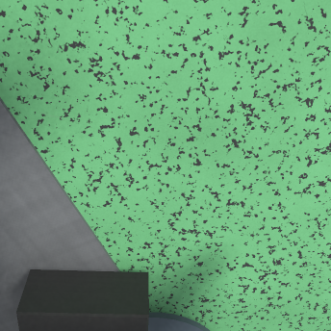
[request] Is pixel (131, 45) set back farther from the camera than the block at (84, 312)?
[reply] No.
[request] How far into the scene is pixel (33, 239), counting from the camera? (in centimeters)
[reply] Maybe 21.0cm.
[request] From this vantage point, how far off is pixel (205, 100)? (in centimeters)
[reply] Estimated at 18.1cm.
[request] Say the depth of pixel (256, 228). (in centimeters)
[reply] Approximately 21.6cm.
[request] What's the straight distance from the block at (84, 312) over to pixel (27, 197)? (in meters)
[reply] Straight line: 0.061m.
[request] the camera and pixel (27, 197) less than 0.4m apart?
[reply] Yes.
